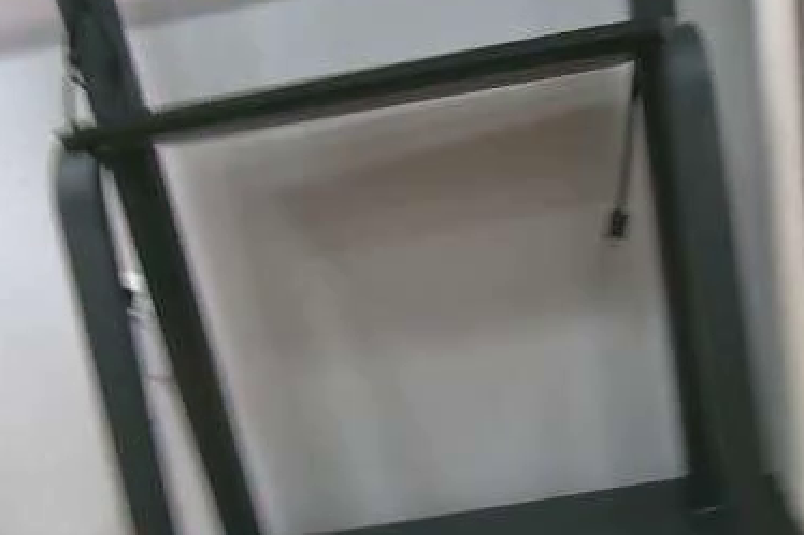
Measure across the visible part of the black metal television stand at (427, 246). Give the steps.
True size ~ 54.7 cm
Edges: (86, 326), (722, 177)
Apparent size = sqrt((722 - 86)**2 + (326 - 177)**2) = 653 px
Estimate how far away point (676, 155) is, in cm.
68.2
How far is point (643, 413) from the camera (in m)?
1.03
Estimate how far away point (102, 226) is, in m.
0.71
